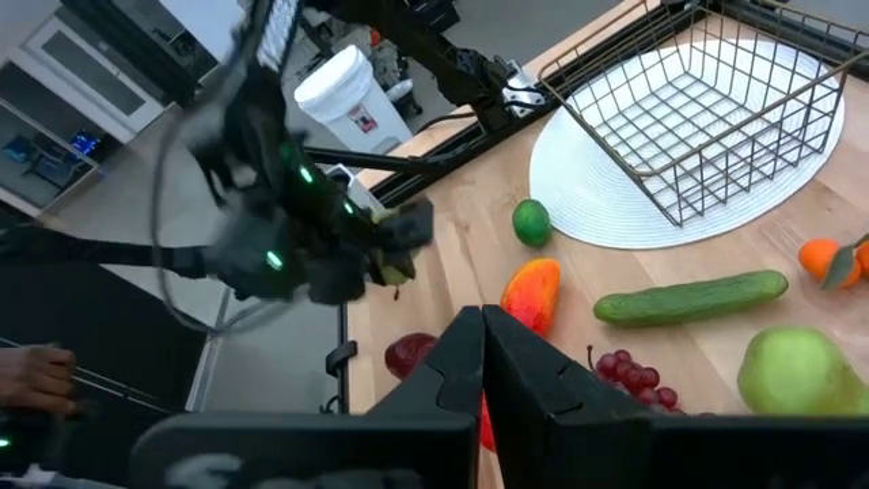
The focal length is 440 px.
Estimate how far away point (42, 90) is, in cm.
479.9
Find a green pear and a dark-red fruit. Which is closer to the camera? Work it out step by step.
Green pear: at (797, 379), depth ≈ 30.8 cm
Dark-red fruit: at (409, 351), depth ≈ 52.1 cm
Compare the depths: 30.8 < 52.1
Closer: green pear
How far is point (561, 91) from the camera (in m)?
0.746
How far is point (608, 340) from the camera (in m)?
0.462
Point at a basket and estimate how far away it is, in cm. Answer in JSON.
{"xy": [708, 113], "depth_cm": 55.9}
